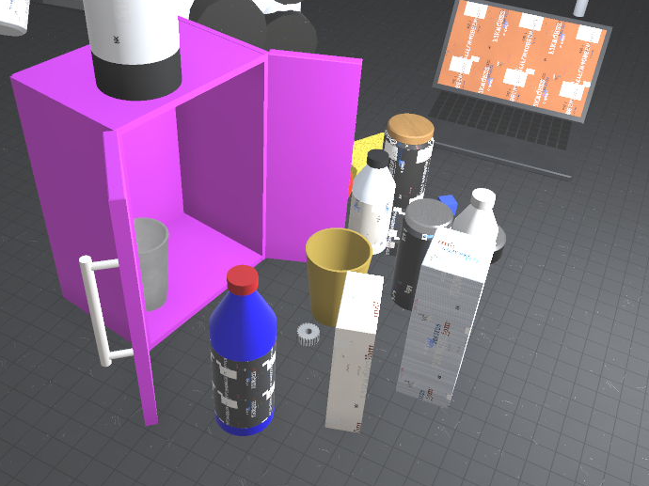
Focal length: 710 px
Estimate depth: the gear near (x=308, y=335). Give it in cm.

90.3

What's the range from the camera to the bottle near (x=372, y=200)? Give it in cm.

98.2

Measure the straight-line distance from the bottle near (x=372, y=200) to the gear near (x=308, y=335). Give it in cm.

21.2

